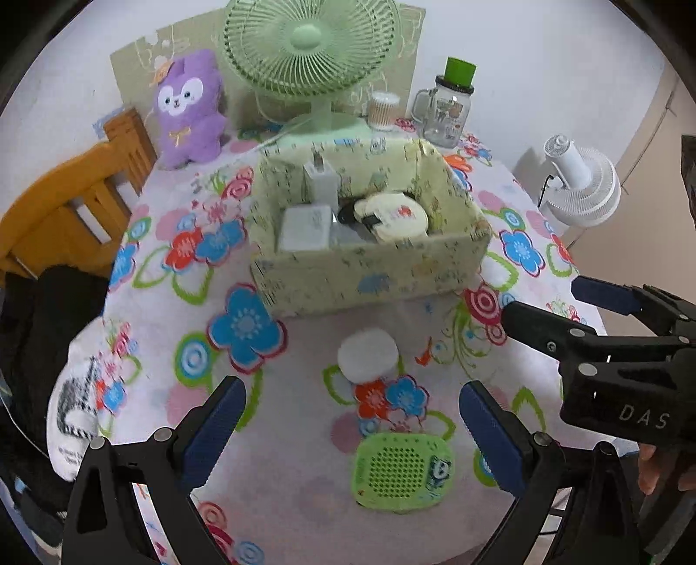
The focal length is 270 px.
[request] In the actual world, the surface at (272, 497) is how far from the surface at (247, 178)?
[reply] 0.411 meters.
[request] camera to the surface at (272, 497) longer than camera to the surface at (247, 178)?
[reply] No.
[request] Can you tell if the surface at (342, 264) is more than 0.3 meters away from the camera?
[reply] No.
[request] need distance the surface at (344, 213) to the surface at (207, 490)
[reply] 0.334 meters.
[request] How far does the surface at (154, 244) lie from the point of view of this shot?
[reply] 0.293 meters.
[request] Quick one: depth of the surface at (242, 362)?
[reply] 0.235 meters.
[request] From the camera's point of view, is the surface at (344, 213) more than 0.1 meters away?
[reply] Yes.
